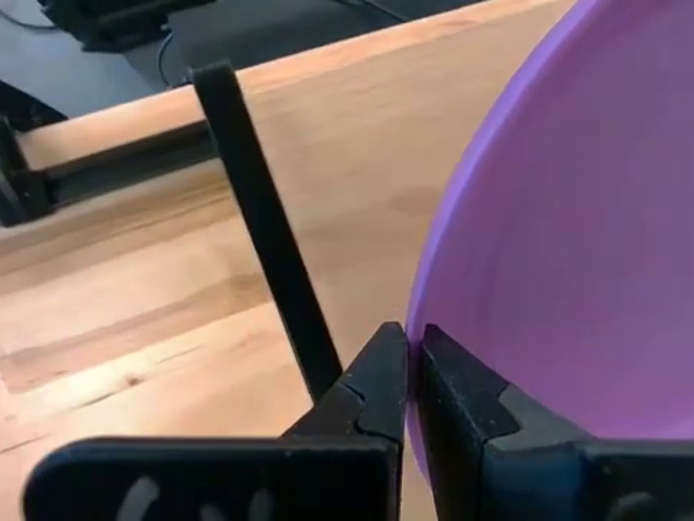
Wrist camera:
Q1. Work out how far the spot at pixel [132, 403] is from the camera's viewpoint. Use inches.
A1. about 11.6 in

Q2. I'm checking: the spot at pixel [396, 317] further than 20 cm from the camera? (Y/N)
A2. Y

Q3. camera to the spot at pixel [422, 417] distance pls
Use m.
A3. about 0.089 m

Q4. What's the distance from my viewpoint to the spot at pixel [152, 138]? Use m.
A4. about 0.273 m

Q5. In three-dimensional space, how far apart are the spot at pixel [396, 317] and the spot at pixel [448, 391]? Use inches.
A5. about 9.6 in

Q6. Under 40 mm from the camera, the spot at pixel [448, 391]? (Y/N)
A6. N

